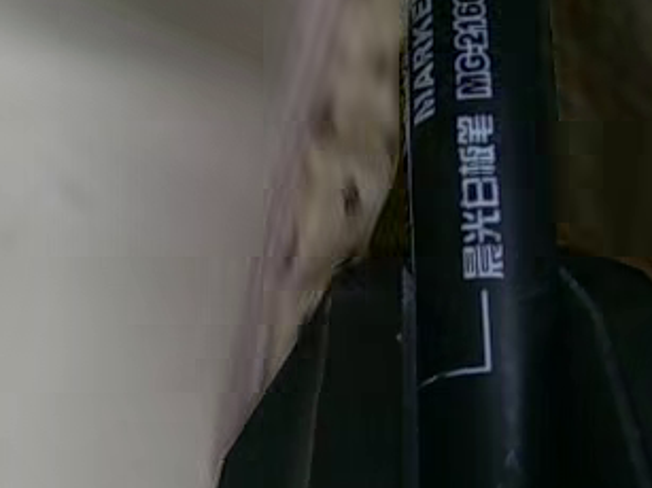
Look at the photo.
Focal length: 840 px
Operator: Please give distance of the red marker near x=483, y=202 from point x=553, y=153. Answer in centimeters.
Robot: ~1.2 centimeters.
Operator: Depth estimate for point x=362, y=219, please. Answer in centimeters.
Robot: ~9.3 centimeters.
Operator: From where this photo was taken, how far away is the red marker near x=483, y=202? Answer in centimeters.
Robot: ~8.5 centimeters.
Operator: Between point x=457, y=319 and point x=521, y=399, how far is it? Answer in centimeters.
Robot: ~1.0 centimeters.
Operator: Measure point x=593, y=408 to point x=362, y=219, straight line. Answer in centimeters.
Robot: ~3.4 centimeters.
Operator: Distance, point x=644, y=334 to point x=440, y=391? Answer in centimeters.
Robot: ~2.0 centimeters.
